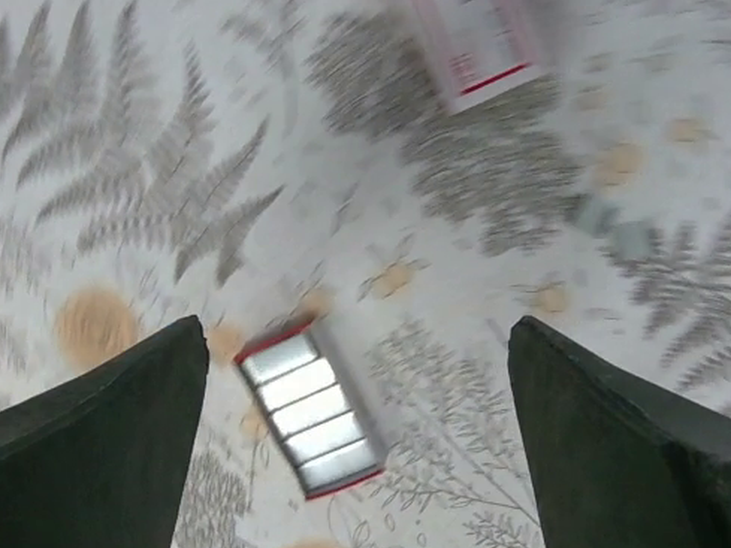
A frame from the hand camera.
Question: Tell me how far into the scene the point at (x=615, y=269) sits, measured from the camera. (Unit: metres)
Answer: 0.252 metres

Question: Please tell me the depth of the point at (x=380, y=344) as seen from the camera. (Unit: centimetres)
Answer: 26.9 centimetres

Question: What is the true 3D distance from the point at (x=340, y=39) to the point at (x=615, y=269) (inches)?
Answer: 5.5 inches

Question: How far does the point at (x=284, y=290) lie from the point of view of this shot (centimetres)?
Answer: 27.0 centimetres

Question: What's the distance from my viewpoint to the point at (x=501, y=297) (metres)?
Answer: 0.259 metres

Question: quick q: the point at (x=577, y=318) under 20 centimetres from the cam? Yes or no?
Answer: no

